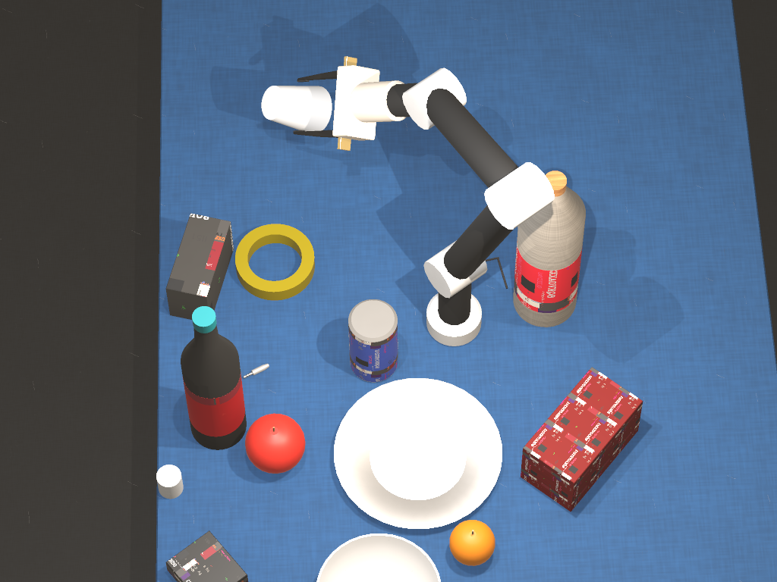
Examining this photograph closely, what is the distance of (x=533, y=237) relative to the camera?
349.2 cm

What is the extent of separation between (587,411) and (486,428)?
0.500 ft

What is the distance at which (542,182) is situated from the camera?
126.29 inches

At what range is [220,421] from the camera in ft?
11.56

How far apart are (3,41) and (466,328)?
1.44m

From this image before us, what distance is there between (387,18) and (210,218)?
0.47m

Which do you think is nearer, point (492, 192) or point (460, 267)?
point (492, 192)

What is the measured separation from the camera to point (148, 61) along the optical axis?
4716 mm

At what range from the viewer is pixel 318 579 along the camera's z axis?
345.2 cm

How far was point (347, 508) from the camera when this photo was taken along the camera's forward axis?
354.9 cm

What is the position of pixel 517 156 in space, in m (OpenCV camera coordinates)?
(0.186, -0.194, 3.826)

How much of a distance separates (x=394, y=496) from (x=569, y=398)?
267 mm

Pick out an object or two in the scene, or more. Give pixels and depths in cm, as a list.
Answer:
- box (580, 439): 349.9 cm
- cylinder (169, 481): 353.1 cm

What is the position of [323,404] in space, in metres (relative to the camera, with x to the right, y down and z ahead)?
(-0.088, 0.155, 3.627)

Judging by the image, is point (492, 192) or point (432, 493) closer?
point (492, 192)

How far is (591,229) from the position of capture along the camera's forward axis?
3.76m

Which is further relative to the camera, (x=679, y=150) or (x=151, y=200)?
(x=151, y=200)

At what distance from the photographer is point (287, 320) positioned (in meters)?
3.69
